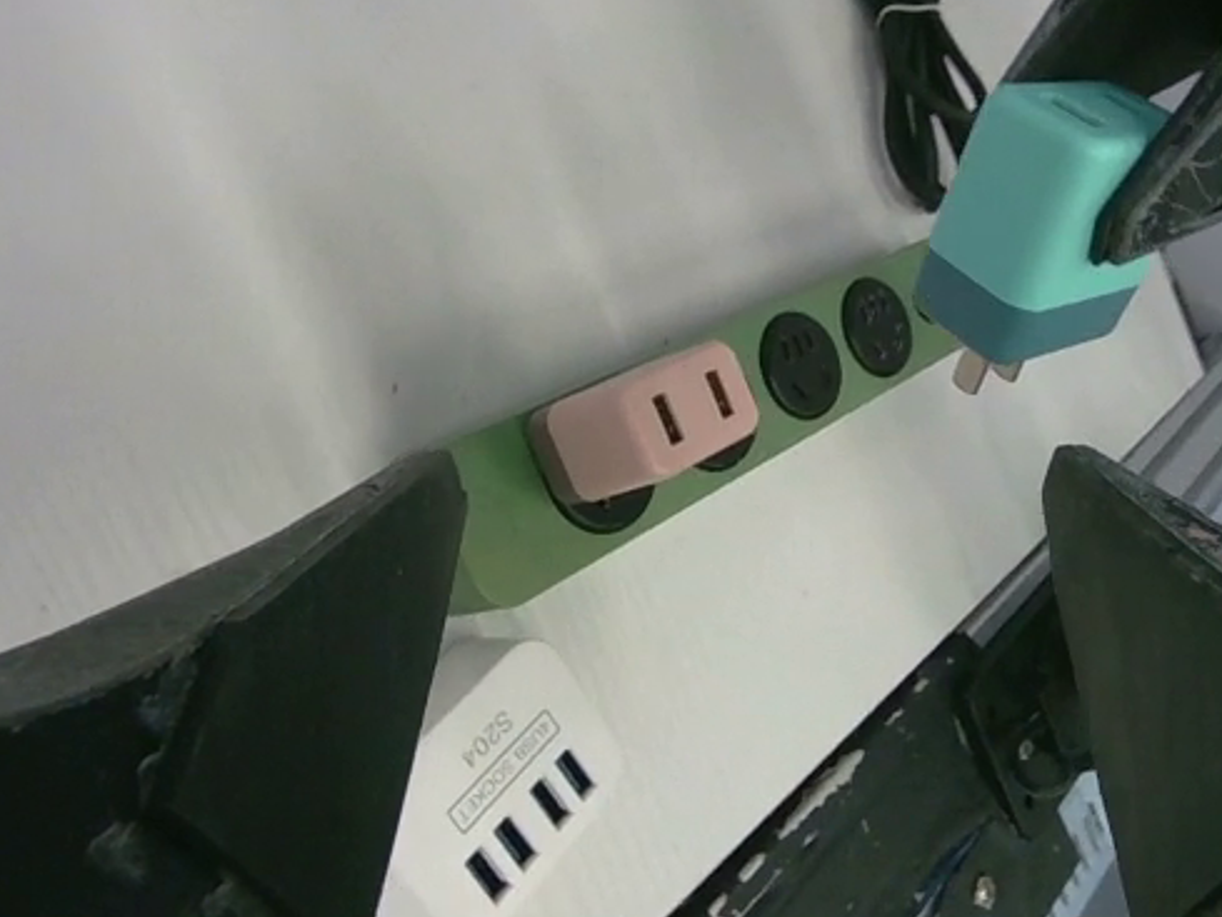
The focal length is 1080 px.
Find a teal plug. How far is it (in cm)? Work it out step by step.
Pixel: (1018, 296)
Edges: (996, 371), (1101, 83)
Span in pixels = √((1101 - 996)² + (371 - 83)²) = 307 px
True span ≈ 5.5 cm
Distance = focal length · true span / span in pixels = 1080 · 5.5 / 307 = 19.3 cm
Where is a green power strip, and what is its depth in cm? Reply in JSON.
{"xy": [526, 540], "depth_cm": 27.7}
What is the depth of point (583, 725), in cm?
27.5
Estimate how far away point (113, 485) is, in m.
0.24
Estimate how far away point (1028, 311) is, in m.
0.19
